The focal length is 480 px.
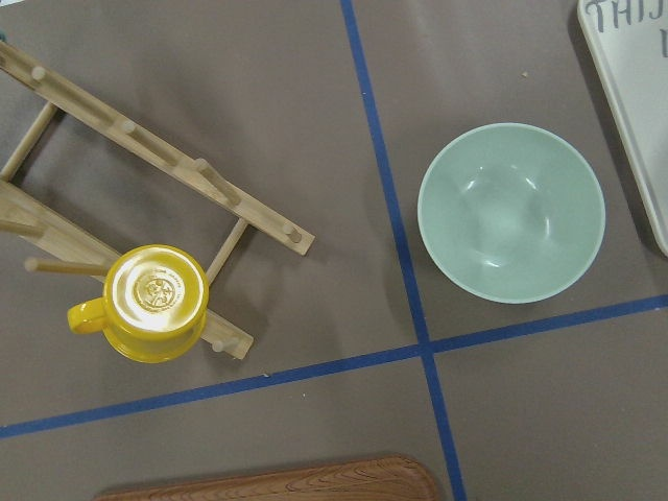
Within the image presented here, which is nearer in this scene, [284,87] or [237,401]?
[237,401]

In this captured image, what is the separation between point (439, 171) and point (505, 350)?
158 millimetres

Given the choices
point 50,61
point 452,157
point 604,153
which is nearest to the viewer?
point 452,157

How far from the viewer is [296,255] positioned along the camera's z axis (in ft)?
1.39

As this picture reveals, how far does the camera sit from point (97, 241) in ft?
1.40

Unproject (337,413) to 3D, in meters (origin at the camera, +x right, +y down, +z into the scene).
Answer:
(0.003, 0.135, 0.406)

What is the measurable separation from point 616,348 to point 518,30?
28.6 centimetres

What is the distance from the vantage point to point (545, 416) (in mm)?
394

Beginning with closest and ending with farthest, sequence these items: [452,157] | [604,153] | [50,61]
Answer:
[452,157] → [604,153] → [50,61]

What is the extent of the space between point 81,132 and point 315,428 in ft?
1.12

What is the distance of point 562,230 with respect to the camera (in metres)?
0.38

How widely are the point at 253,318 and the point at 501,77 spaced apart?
0.996 feet

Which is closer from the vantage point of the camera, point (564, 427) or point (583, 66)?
point (564, 427)

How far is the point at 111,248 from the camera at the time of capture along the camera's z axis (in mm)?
431

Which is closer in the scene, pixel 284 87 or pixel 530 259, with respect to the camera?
pixel 530 259

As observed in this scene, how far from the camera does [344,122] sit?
0.43m

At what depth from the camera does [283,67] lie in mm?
444

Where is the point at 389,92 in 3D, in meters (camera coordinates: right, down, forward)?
(0.050, -0.143, 0.434)

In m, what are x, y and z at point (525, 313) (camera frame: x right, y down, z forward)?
(0.159, 0.051, 0.403)

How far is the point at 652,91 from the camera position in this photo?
1.353 ft

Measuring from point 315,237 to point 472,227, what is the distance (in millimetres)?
133

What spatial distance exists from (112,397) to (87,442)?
4.4 centimetres

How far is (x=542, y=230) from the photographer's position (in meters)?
0.39
